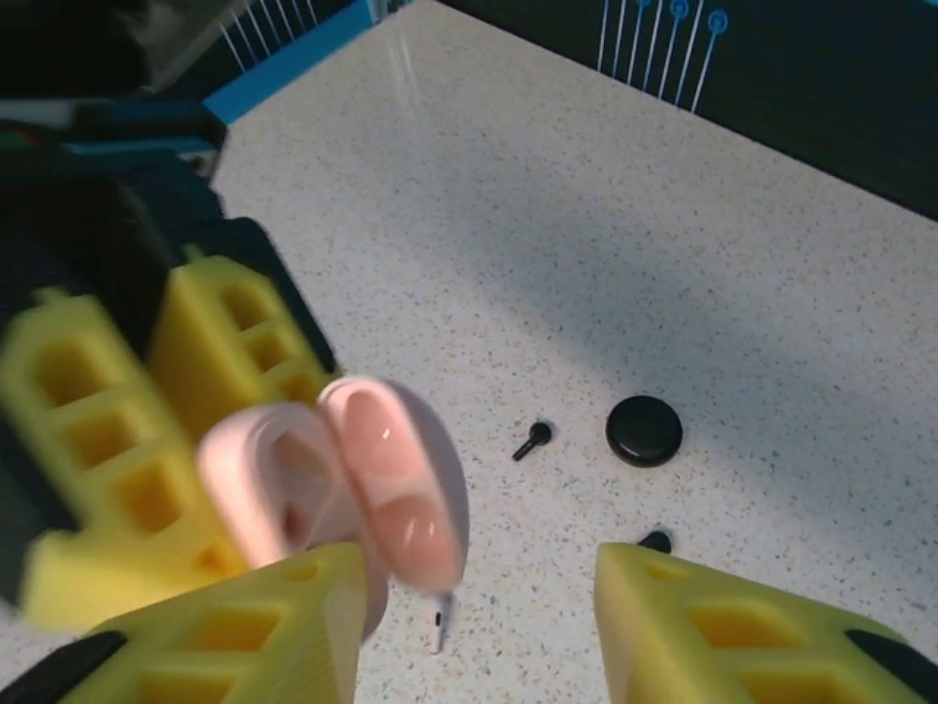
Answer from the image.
[request] How wide is the black round case at pixel (645, 430), so I know how far to open the claw, in cm? Number only.
[reply] 4.9
[request] Is the black round case at pixel (645, 430) or is the pale pink charging case at pixel (279, 492) the farther one from the camera?
[reply] black round case
[request] Can you estimate how far the black round case at pixel (645, 430) is from the pale pink charging case at pixel (279, 492), in cm? Number only.
[reply] 31.5
